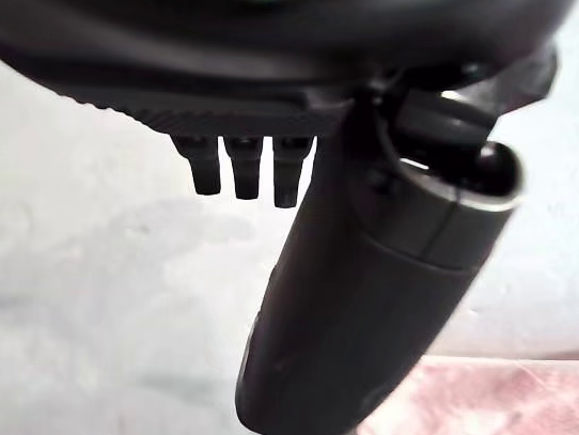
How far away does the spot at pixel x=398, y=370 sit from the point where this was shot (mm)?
72mm.
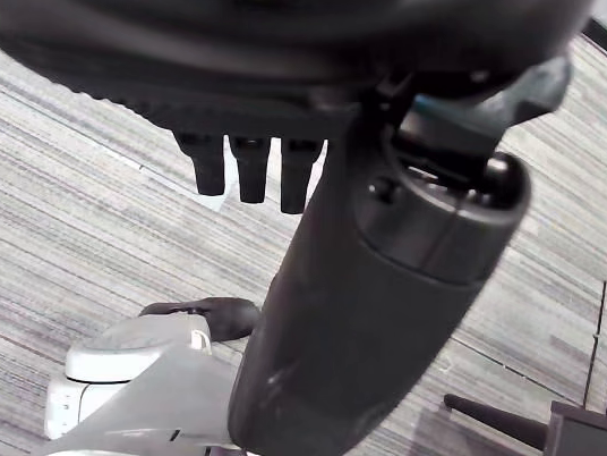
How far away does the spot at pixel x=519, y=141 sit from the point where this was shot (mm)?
916mm.
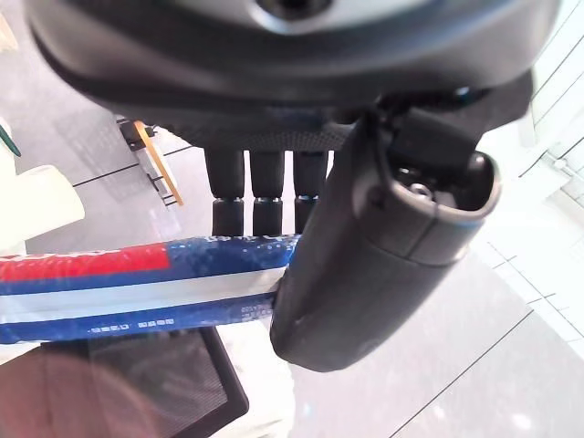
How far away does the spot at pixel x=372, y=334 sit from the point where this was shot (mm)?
73mm.
